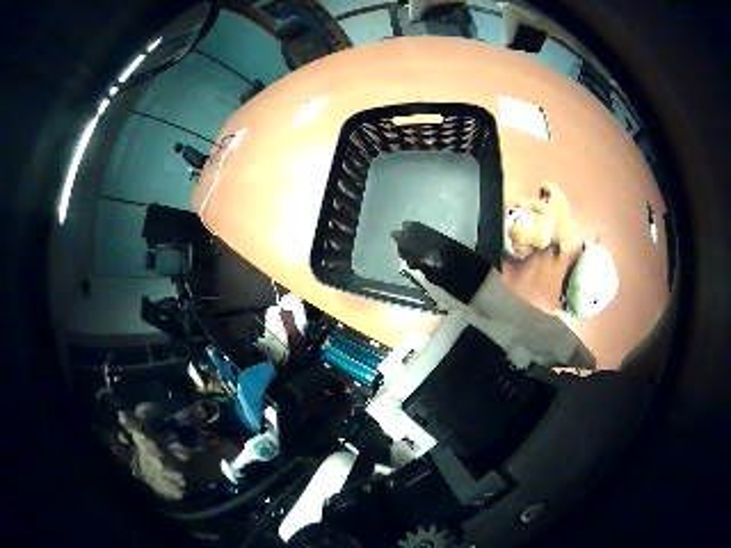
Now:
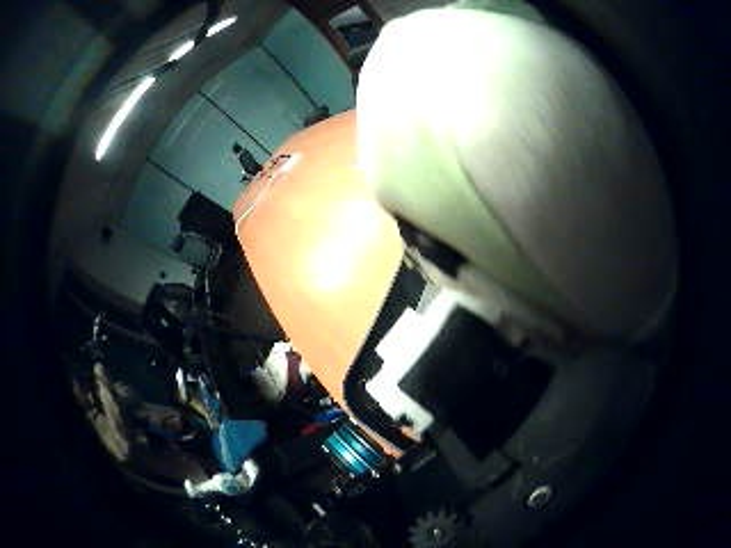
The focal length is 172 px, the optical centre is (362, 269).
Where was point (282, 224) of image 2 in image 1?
[242, 192]
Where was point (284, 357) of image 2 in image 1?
[279, 319]
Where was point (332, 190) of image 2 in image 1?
[279, 148]
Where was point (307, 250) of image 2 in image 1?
[269, 202]
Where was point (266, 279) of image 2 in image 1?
[241, 242]
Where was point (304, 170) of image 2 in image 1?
[252, 139]
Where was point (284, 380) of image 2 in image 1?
[285, 340]
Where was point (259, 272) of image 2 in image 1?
[233, 240]
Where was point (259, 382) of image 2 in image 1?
[264, 350]
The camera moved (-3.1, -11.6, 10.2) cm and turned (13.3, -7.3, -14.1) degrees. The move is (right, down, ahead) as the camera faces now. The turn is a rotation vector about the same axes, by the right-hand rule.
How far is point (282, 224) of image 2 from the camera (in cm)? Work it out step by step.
Match in image 1: (242, 192)
Lens distortion: too large to triangulate
Depth by eye ≈ 73.8 cm
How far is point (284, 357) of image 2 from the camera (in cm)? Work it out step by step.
Match in image 1: (279, 319)
Lens distortion: too large to triangulate
Depth by eye ≈ 94.8 cm
